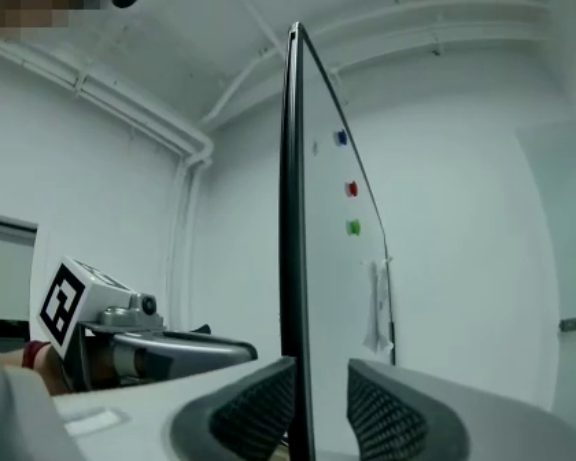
- the spot at (375, 106) depth estimate (metres): 1.6
- the spot at (184, 140) camera depth (metres): 2.0
- estimated depth of the spot at (172, 89) (metres): 2.1
- farther from viewpoint the spot at (199, 261) vs the spot at (486, 100): spot at (199, 261)
- deeper object, the spot at (288, 232) vs the spot at (257, 342): spot at (257, 342)
